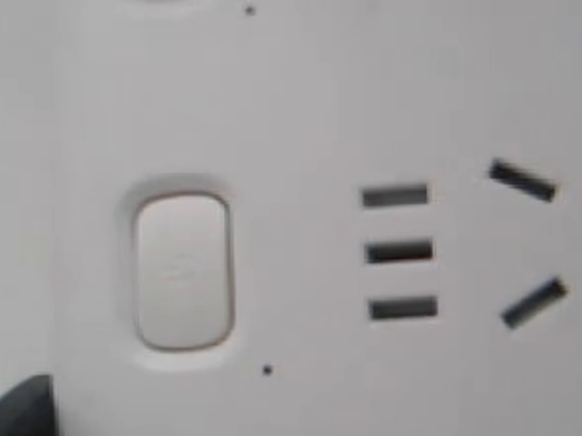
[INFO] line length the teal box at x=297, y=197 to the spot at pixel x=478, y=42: no teal box visible
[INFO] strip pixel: x=366, y=52
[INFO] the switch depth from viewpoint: 10.6 cm
